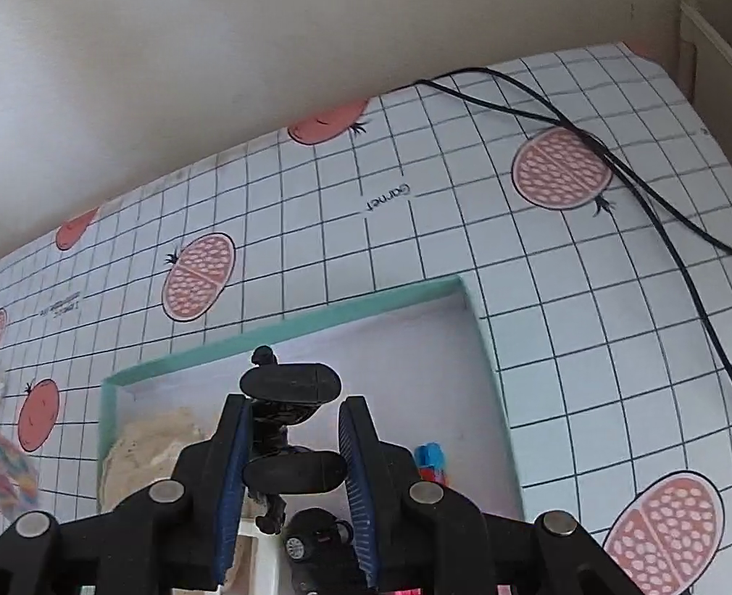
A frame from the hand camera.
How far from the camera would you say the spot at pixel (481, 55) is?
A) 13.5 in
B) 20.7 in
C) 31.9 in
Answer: A)
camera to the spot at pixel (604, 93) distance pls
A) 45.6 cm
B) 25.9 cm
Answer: B)
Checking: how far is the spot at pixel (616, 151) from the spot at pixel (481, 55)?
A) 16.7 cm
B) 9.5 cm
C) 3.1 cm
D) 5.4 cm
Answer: A)
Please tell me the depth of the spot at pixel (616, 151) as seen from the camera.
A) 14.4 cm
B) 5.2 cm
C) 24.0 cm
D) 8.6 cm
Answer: C)
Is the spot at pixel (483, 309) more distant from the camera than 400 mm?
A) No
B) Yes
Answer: A)
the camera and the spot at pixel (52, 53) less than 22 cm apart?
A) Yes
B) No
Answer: B)
